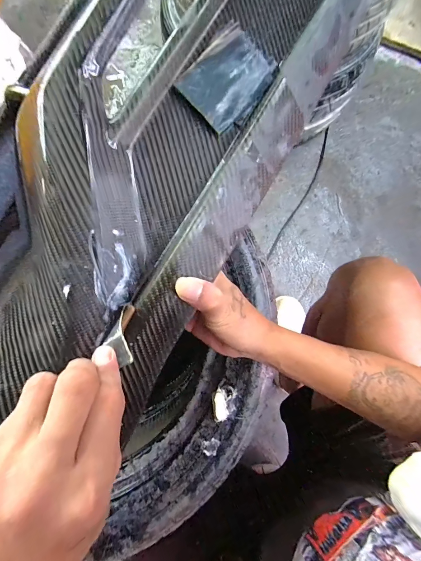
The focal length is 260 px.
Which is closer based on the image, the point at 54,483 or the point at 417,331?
the point at 54,483

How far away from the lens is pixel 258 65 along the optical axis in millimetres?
218

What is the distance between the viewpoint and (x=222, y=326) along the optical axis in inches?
9.15

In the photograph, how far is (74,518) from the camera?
0.12m

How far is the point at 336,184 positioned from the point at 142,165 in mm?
877

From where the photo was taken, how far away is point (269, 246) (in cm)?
84.5

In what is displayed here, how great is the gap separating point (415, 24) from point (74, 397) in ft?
5.65

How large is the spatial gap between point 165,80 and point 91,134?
3.14 inches

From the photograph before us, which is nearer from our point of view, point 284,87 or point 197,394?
point 284,87

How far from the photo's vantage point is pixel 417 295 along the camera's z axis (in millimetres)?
327

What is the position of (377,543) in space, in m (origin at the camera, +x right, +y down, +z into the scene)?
(0.140, 0.220, 0.217)

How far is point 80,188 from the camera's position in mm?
189

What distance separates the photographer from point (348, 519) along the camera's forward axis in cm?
27.7

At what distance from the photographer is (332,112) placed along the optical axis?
0.82 m

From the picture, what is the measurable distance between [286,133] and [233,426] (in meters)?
0.33

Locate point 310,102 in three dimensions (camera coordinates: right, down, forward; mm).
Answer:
(90, -160, 234)

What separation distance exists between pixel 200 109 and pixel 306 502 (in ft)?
1.91

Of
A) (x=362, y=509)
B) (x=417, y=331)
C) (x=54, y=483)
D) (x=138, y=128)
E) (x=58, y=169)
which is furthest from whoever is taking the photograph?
(x=417, y=331)

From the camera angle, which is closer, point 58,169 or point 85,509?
point 85,509

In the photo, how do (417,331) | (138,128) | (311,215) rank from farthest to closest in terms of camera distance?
(311,215)
(417,331)
(138,128)

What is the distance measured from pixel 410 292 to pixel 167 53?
14.44 inches

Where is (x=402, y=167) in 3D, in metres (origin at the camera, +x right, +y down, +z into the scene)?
(0.696, -0.408, 0.939)

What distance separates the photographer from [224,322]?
23.1 cm
